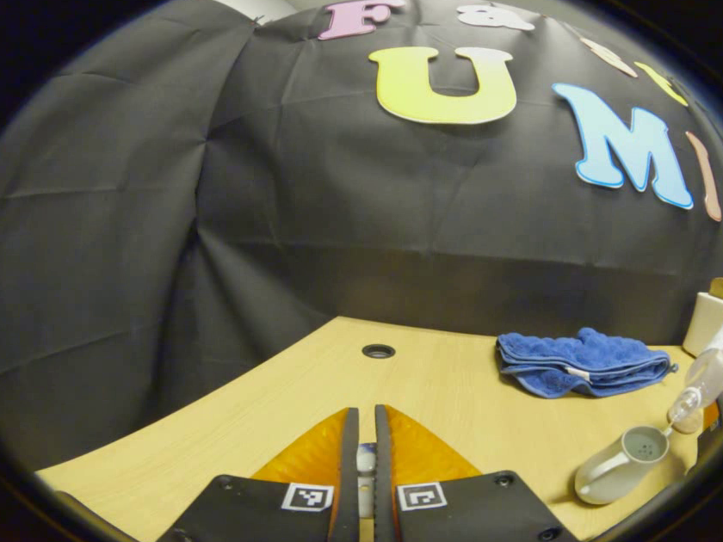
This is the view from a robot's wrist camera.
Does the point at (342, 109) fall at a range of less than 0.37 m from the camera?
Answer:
no
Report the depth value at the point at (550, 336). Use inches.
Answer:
18.3
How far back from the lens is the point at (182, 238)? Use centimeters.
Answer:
59.1
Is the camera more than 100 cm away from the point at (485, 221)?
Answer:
no
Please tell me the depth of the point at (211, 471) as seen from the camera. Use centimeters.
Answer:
14.2
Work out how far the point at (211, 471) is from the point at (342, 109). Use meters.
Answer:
0.714
